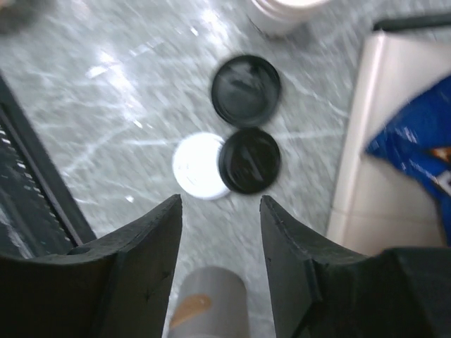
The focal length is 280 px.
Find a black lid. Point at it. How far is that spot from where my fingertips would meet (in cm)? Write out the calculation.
Where the fingertips would meet: at (220, 201), depth ≈ 14.9 cm
Black lid: at (246, 88), depth ≈ 36.3 cm
Ahead = object depth - fingertip depth = 36.3 - 14.9 = 21.4 cm
Right of the fingertips ≈ 2.7 cm
Down from the fingertips ≈ -12.2 cm
Distance = √(ahead² + right² + down²) = √(21.4² + 2.7² + (-12.2)²) = 24.8 cm
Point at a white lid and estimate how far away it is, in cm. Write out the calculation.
Pixel: (194, 160)
Edge pixels: (195, 133), (203, 198)
Apparent size = √((203 - 195)² + (198 - 133)²) = 65 px
Real size ≈ 8.7 cm
Depth = focal length · real size / apparent size = 280 · 8.7 / 65 = 37.5 cm
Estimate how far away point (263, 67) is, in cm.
35.8
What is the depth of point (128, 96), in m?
0.37
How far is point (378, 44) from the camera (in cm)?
33.1
